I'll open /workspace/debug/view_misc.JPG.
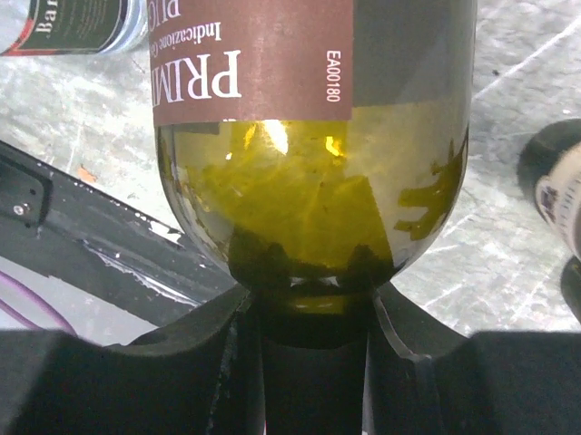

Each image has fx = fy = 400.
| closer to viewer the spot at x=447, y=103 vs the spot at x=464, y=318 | the spot at x=447, y=103 |
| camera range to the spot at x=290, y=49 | 7.4 cm |
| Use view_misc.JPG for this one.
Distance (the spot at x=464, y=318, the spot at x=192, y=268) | 26.9 cm |
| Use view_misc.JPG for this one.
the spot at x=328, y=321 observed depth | 9.8 cm |
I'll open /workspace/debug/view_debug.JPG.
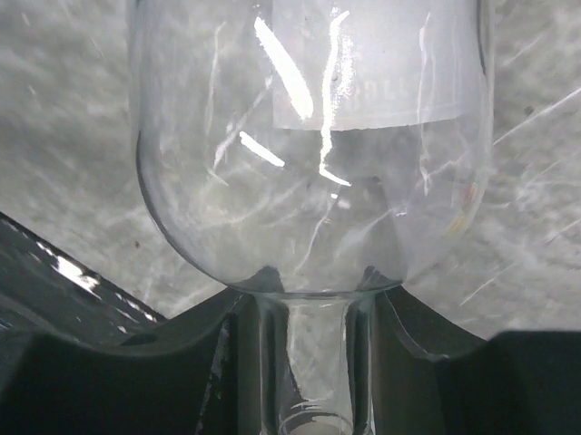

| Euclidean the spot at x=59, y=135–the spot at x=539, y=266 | 33.2 cm |
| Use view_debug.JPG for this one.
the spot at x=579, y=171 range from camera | 23.8 cm |
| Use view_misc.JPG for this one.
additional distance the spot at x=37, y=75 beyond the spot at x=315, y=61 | 29.0 cm |
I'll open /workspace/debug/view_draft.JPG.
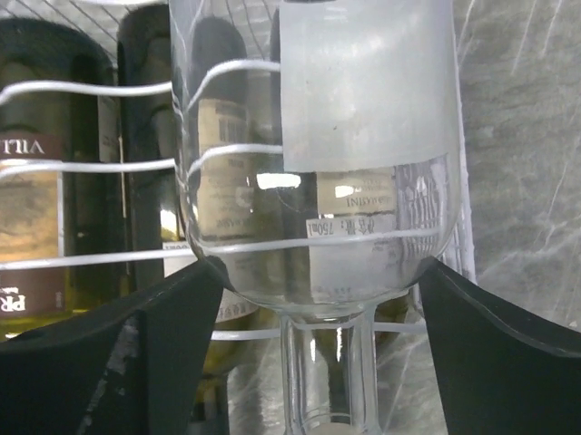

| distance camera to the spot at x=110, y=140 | 25.6 cm |
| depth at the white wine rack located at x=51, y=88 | 24.3 cm |
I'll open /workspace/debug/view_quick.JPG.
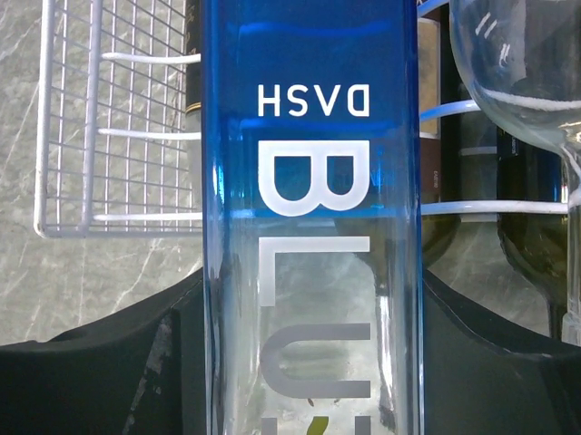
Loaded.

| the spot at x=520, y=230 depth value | 17.4 cm |
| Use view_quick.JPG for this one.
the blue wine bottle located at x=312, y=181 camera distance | 10.0 cm |
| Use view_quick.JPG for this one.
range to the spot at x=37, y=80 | 44.8 cm |
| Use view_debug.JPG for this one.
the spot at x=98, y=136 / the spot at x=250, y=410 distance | 22.9 cm |
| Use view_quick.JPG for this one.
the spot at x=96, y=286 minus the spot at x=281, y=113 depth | 28.7 cm |
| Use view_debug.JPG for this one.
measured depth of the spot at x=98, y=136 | 27.2 cm |
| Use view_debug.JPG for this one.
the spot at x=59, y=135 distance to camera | 27.5 cm |
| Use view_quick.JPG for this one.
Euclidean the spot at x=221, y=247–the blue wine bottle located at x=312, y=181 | 2.8 cm |
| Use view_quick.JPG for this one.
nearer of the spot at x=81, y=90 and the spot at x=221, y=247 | the spot at x=221, y=247 |
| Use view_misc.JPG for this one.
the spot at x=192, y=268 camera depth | 40.6 cm |
